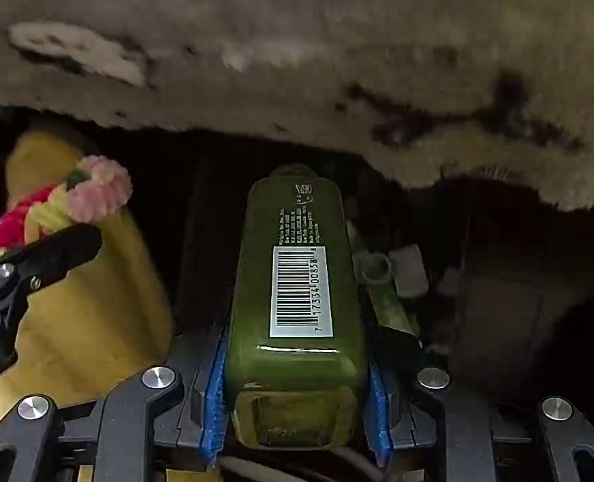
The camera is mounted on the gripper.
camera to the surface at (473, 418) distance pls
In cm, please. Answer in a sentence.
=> The surface at (473, 418) appears at a camera distance of 6.6 cm.
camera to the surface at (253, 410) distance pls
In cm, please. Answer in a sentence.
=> The surface at (253, 410) appears at a camera distance of 9.1 cm.
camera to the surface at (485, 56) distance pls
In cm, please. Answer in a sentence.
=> The surface at (485, 56) appears at a camera distance of 10.9 cm.
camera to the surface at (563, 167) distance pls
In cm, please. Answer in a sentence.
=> The surface at (563, 167) appears at a camera distance of 14.4 cm.
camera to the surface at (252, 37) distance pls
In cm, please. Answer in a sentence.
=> The surface at (252, 37) appears at a camera distance of 13.7 cm.
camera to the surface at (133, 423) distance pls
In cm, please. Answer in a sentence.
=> The surface at (133, 423) appears at a camera distance of 6.6 cm.
